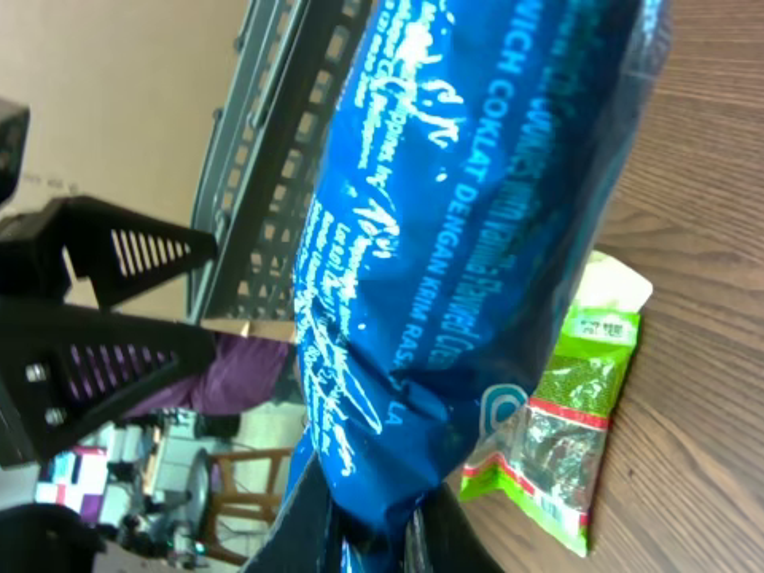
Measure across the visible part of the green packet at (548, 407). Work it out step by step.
Physical size ~ 18.0 cm
Edges: (525, 511), (572, 308)
Size in pixels = sqrt((572 - 525)**2 + (511 - 308)**2) = 208 px
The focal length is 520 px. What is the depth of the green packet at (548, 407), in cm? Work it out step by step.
Distance from the camera = focal length * physical size / size in pixels = 520 * 18.0 / 208 = 45.0 cm
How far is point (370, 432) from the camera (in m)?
0.068
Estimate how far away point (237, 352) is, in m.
1.078
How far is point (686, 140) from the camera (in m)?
0.386
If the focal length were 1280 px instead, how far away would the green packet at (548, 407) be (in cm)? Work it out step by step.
Distance from the camera = focal length * physical size / size in pixels = 1280 * 18.0 / 208 = 110.8 cm
